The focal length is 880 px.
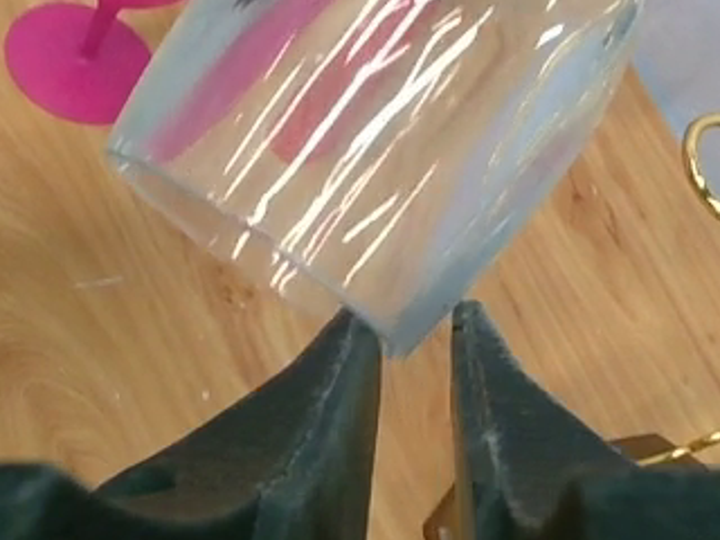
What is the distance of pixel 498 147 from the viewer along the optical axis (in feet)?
0.445

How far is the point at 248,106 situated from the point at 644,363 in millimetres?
493

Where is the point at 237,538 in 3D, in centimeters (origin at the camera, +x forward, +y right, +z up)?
(5.3, -0.7, -1.5)

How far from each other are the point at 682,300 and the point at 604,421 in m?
0.140

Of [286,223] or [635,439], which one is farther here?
[635,439]

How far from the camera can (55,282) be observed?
16.12 inches

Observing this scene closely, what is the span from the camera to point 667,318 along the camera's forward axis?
0.604 m

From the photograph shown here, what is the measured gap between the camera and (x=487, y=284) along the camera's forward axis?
536mm

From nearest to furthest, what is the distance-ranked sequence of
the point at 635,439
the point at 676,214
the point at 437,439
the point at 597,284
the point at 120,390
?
the point at 120,390 < the point at 437,439 < the point at 635,439 < the point at 597,284 < the point at 676,214

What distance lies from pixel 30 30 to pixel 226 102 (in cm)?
36.3

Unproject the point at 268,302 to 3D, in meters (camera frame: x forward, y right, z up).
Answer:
(0.459, -0.046, -0.016)

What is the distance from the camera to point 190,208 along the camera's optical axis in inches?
5.28

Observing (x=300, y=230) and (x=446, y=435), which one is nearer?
(x=300, y=230)

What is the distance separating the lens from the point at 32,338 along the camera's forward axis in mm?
394

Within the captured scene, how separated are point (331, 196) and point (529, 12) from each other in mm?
44

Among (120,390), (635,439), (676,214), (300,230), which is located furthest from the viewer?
(676,214)

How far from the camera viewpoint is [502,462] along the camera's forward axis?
8.0 centimetres

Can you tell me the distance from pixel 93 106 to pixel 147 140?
338 millimetres

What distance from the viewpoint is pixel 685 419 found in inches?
22.44

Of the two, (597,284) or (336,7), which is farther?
(597,284)

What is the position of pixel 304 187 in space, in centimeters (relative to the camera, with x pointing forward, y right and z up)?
(13.2, -0.8, 1.2)

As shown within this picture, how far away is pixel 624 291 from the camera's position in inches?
23.39
